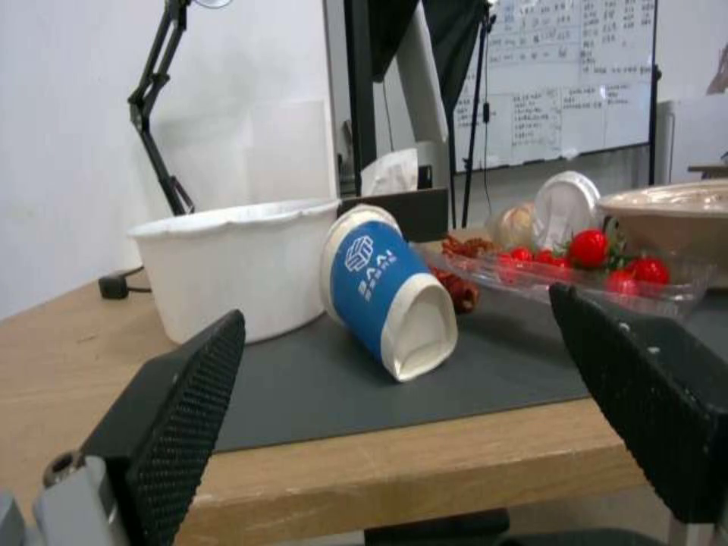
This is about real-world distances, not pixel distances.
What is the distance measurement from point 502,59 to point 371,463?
2.698m

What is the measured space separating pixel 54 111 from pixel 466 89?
2.262m

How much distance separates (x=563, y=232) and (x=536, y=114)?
95.63 inches

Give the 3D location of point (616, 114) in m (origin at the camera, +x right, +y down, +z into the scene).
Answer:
(1.788, -0.874, 2.584)

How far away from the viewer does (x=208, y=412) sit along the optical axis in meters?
0.095

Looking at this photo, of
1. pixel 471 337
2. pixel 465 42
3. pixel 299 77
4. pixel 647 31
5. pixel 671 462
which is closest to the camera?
pixel 671 462

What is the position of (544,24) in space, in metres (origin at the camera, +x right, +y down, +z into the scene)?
(1.187, -1.258, 2.410)

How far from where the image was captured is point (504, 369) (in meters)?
0.255

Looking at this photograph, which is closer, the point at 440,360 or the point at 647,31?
the point at 440,360

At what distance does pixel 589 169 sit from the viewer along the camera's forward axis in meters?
2.853

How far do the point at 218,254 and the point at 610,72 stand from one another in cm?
305.0

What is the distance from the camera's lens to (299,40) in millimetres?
743

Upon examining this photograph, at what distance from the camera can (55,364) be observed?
365 mm

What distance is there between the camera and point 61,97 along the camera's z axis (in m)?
0.731

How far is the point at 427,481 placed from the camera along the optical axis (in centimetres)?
18.0

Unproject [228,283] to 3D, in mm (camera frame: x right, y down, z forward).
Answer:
(-120, 4, 326)

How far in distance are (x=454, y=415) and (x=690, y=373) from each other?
0.150m

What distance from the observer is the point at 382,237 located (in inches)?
11.52

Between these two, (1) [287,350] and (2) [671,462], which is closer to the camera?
(2) [671,462]

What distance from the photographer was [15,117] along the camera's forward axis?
28.81 inches

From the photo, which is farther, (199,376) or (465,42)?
(465,42)

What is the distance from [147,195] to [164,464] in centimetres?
83.5

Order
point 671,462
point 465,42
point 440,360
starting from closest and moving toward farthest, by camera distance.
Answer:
1. point 671,462
2. point 440,360
3. point 465,42
